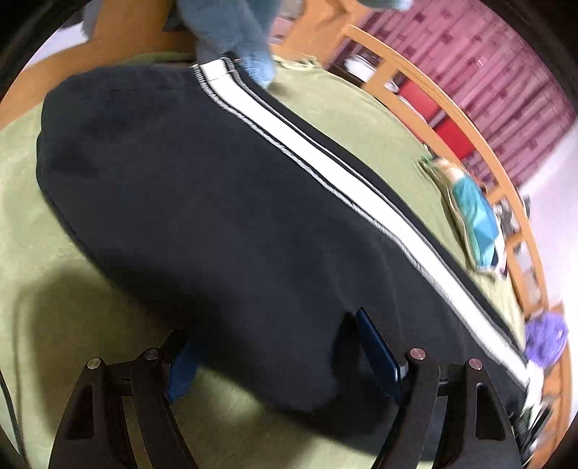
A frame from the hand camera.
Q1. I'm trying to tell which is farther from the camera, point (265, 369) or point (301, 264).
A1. point (301, 264)

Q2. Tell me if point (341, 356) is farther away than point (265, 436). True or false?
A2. true

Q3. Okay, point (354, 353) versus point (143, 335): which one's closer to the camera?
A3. point (143, 335)

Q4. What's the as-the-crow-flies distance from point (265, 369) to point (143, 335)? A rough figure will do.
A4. 2in

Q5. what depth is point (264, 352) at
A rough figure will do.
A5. 4in

